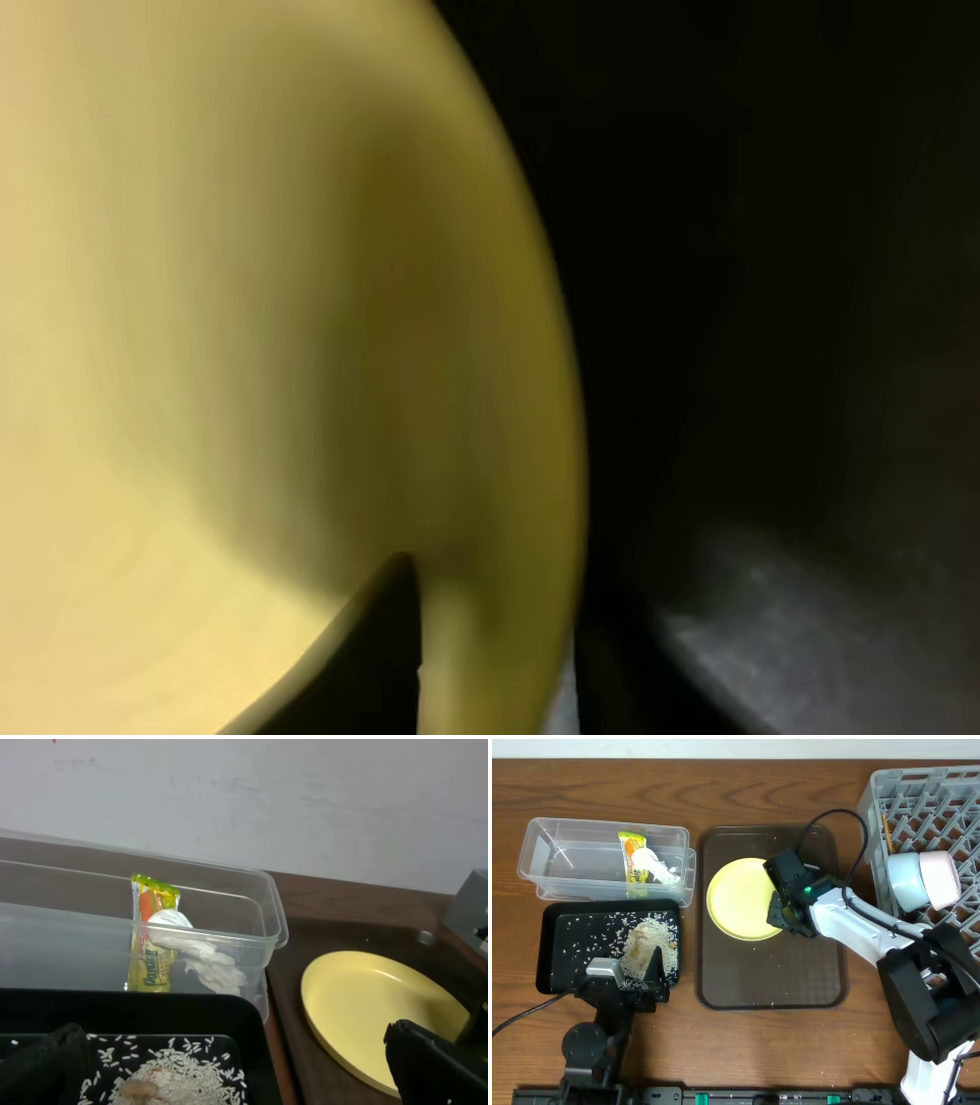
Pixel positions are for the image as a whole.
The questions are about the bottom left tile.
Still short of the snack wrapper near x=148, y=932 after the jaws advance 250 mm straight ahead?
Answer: No
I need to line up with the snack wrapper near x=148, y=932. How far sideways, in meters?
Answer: 0.064 m left
